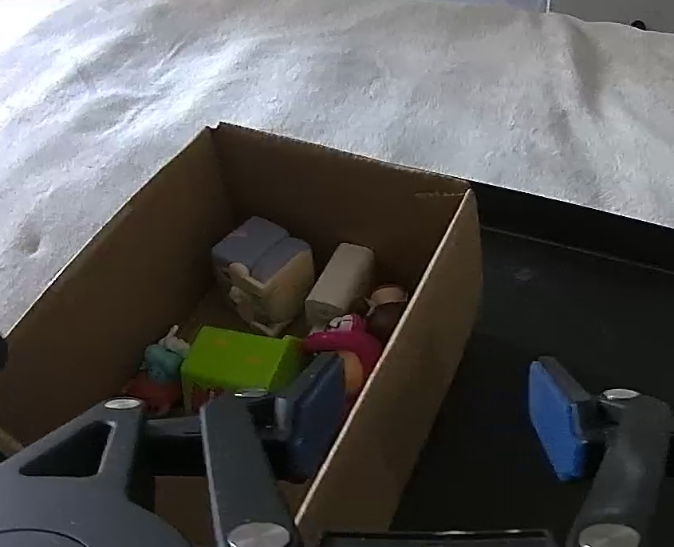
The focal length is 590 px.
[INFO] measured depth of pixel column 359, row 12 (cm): 66.4
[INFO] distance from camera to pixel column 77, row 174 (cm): 46.5
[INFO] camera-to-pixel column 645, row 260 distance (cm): 32.6
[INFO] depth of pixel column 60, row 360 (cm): 24.8
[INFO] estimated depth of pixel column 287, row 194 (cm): 30.9
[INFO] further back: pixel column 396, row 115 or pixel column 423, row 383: pixel column 396, row 115
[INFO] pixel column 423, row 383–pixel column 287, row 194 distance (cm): 12.8
